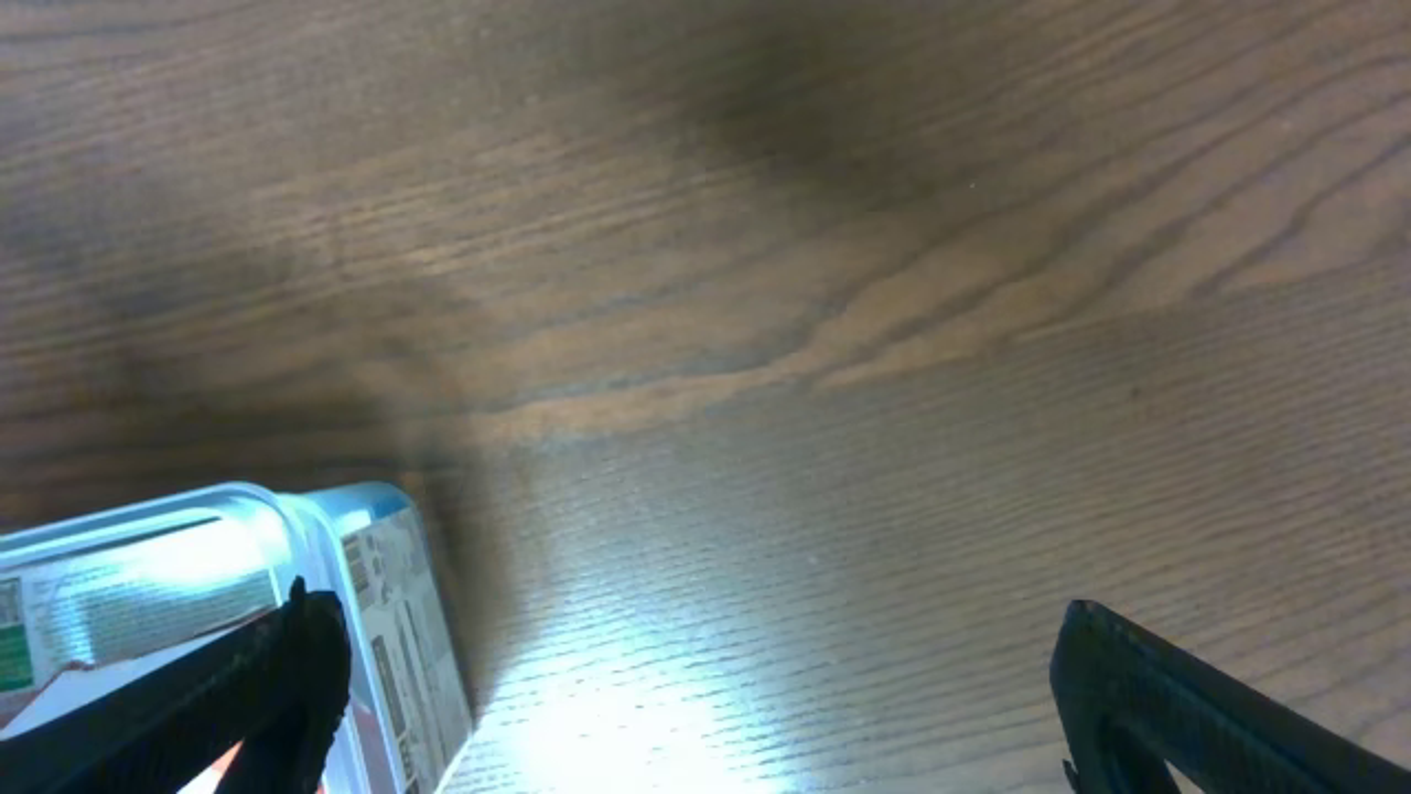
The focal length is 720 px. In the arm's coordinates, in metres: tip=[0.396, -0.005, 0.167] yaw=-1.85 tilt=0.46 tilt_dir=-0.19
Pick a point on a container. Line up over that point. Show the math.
Container: pixel (135, 581)
Where the gripper would land: (721, 502)
Offset right in the image ≈ -0.180 m
Offset up in the image ≈ -0.019 m
Image right, in the arm's axes = (cos(yaw), sin(yaw)) = (cos(-1.85), sin(-1.85)) = (-0.276, -0.961)
Image up, in the arm's axes = (-sin(yaw), cos(yaw)) = (0.961, -0.276)
Move = offset right × image right + offset up × image up = -0.180 × (-0.276, -0.961) + (-0.019) × (0.961, -0.276) = (0.031, 0.178) m
Goal = tip + move = (0.396, -0.005) + (0.031, 0.178) = (0.427, 0.173) m
Distance to move = √(0.031² + 0.178²) = 0.181 m
Lined up before the move (within 0.02 m)? 0.181 ≥ 0.02, so no
